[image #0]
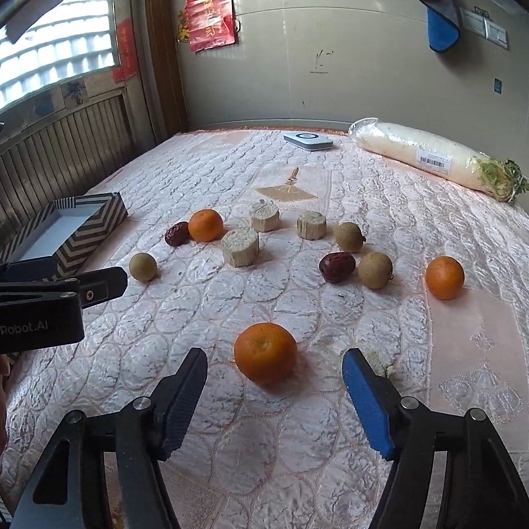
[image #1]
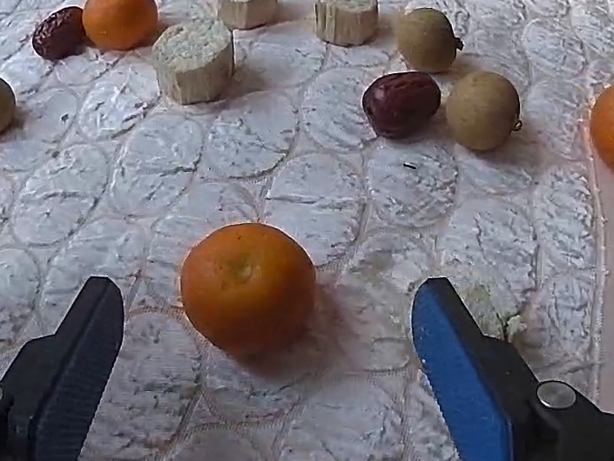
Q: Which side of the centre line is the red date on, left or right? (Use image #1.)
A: left
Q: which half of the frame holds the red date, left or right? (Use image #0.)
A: left
